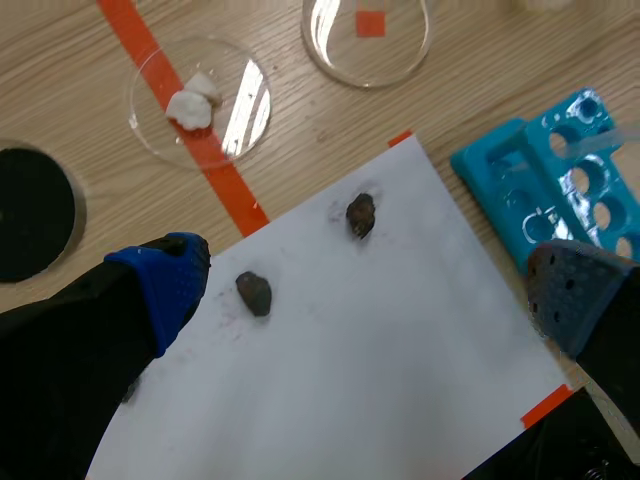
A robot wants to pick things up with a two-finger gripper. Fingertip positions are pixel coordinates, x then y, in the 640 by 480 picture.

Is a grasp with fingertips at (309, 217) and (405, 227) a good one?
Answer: Yes

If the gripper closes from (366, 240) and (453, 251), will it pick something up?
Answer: No

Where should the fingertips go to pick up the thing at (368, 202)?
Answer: [[329, 217], [386, 217]]

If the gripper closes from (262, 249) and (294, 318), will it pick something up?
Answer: No

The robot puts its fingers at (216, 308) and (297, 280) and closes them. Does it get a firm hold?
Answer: Yes

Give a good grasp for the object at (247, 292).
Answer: [[228, 307], [286, 278]]

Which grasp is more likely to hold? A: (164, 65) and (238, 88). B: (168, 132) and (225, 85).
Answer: B

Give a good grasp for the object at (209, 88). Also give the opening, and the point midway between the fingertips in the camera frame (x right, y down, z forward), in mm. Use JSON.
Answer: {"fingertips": [[172, 91], [224, 123]], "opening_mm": 40, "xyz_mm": [-82, -91, 256]}

